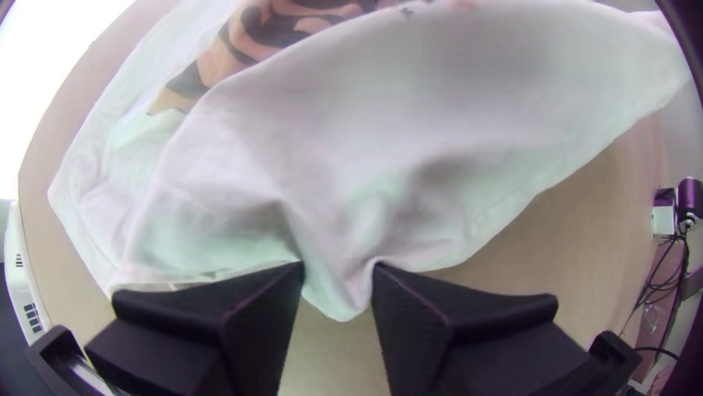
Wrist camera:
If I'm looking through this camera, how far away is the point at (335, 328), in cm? 14.7
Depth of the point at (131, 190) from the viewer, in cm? 15.0
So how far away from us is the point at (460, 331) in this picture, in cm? 3.6
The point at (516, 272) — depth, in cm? 14.7
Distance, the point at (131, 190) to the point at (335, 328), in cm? 18.2
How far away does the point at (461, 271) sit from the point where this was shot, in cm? 14.7
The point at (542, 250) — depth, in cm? 14.7
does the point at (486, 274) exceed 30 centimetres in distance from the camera No
